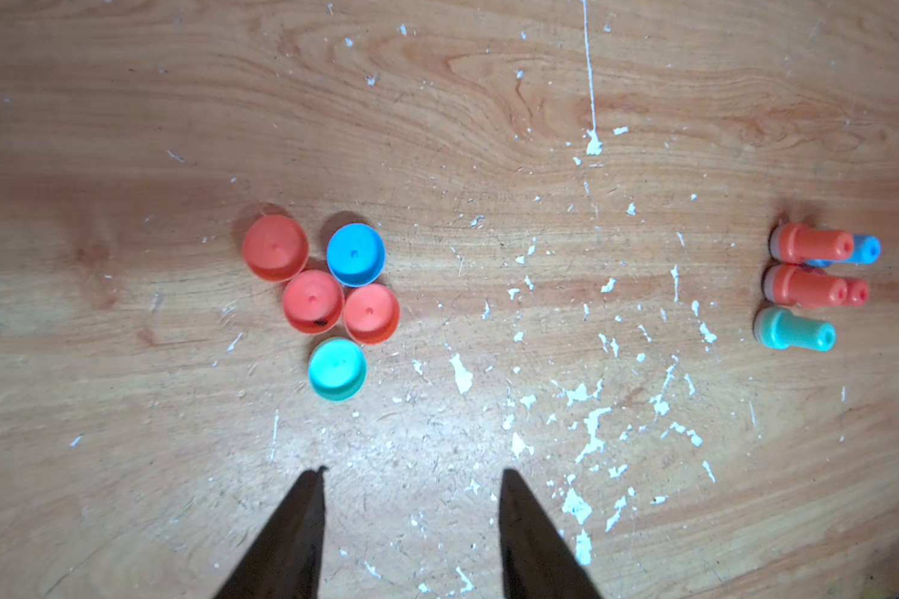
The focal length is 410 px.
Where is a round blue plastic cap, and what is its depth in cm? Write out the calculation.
Position in the image: (358, 245)
Endpoints: (327, 255), (385, 255)
Apparent size = 385 − 327 = 58 px
Physical size ≈ 2.6 cm
Depth = focal length × physical size / apparent size = 410 × 2.6 / 58 = 18.4 cm
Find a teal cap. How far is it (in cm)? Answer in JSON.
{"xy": [785, 330], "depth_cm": 26.3}
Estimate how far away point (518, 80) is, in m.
0.209
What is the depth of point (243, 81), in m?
0.169
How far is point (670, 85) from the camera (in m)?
0.242
